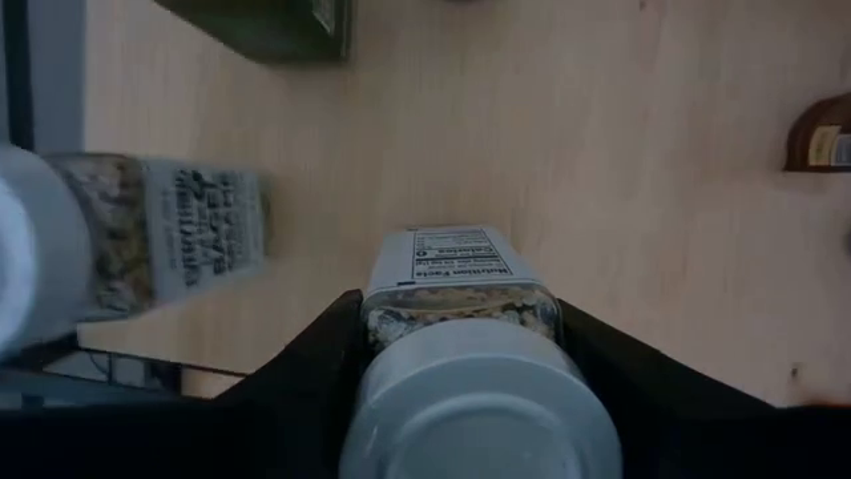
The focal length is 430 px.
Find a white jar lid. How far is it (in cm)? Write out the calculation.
Position in the image: (480, 407)
Opposite edges: (358, 399), (597, 399)
Size in pixels = 597 - 358 = 239 px
Physical size: about 3.7 cm
Distance from the camera = focal length * physical size / size in pixels = 430 * 3.7 / 239 = 6.7 cm
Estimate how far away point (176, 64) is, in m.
0.18
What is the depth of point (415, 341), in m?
0.07
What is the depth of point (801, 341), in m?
0.31
